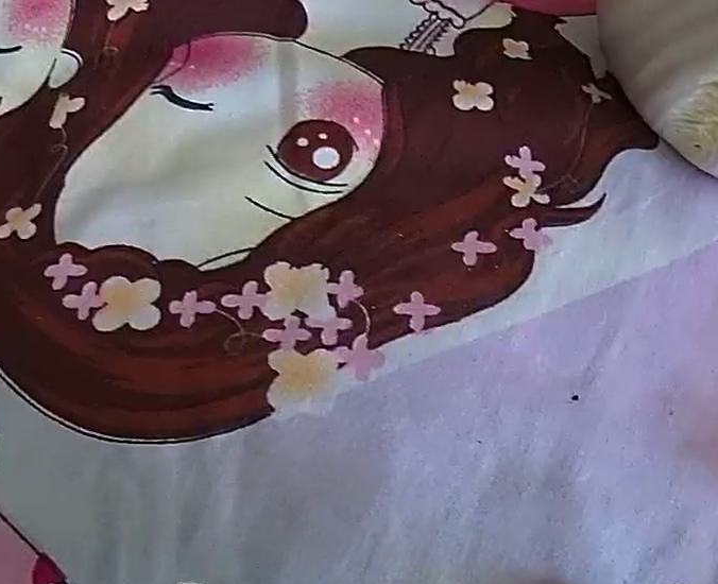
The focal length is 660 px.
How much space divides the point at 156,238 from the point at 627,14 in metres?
0.142

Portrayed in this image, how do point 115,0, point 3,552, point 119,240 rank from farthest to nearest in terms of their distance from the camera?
point 115,0 → point 119,240 → point 3,552

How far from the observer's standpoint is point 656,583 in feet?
0.467

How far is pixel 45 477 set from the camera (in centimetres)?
13.7

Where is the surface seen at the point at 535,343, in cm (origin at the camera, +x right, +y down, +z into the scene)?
(4.5, 1.3, 16.2)

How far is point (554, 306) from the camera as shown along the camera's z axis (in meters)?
0.166

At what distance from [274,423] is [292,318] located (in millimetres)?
26

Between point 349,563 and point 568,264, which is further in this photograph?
point 568,264

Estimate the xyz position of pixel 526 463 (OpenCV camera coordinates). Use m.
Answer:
(0.041, 0.041, 0.151)

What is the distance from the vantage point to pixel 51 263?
157mm

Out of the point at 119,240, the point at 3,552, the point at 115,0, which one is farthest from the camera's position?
the point at 115,0

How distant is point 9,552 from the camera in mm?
128

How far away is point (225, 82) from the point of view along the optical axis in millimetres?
179

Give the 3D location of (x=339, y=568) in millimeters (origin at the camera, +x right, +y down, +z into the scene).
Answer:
(-5, 62, 137)

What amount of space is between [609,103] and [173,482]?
0.172 metres

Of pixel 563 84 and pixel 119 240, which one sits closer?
pixel 119 240

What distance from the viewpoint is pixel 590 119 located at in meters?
0.192

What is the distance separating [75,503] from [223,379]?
0.046 m

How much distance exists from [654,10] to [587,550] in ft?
0.475

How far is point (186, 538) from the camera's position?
5.33 inches

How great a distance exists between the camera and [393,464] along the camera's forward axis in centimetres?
14.7

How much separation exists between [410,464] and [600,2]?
0.489 ft

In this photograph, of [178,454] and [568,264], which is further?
[568,264]
